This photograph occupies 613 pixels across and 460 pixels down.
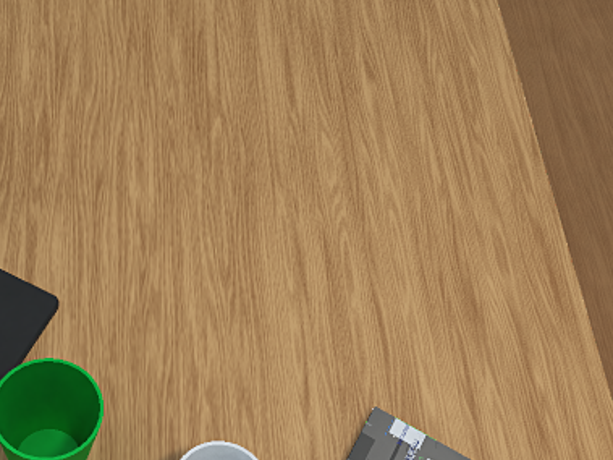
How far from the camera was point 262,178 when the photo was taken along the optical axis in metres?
1.121

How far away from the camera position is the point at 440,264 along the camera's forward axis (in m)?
1.103

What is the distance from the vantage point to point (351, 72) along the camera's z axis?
1247mm

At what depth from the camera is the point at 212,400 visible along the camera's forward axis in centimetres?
95.1

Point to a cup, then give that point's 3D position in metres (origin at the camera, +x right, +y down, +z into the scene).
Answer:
[47, 421], at (-0.236, 0.175, 0.885)

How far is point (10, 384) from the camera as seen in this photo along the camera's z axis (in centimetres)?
80.9
